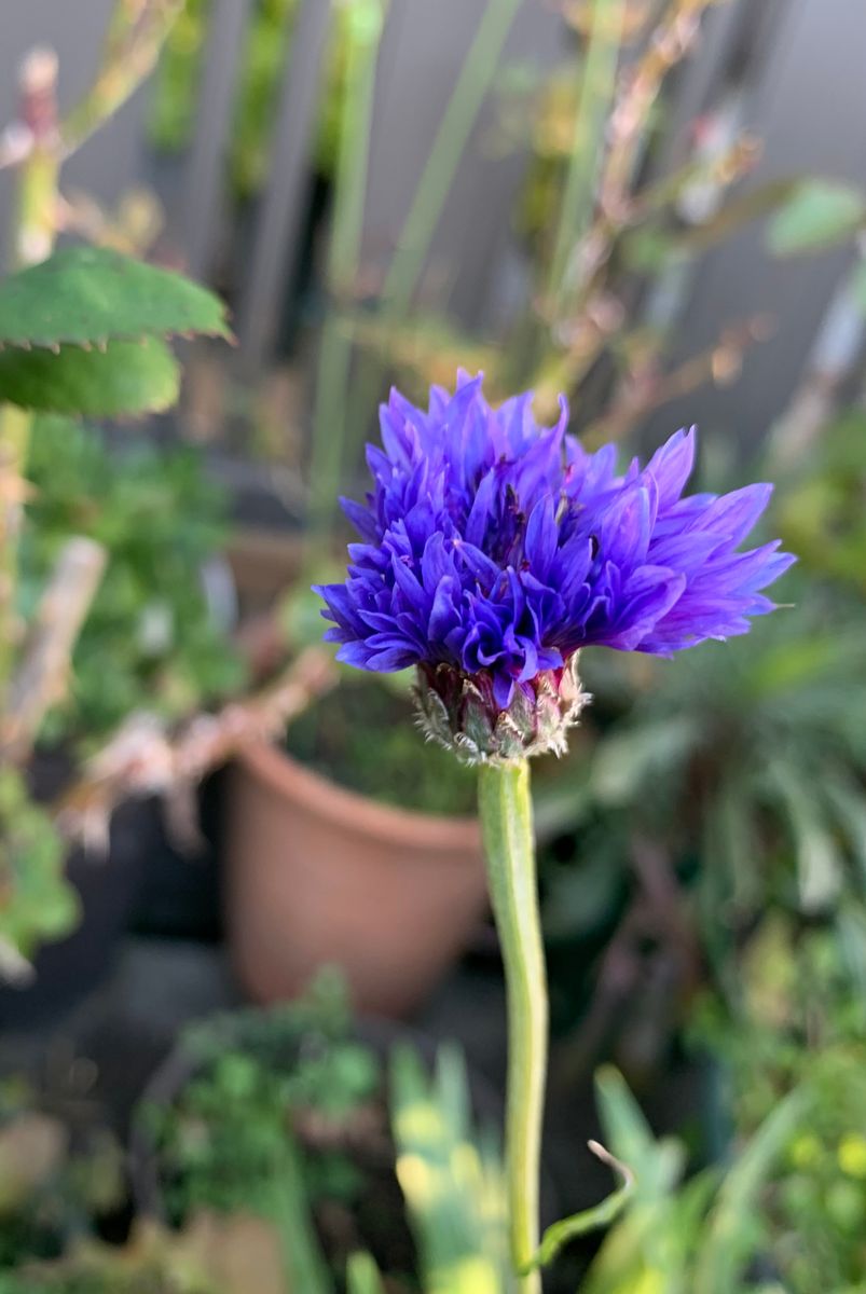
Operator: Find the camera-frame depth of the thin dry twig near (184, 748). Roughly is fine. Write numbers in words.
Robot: twenty-one inches
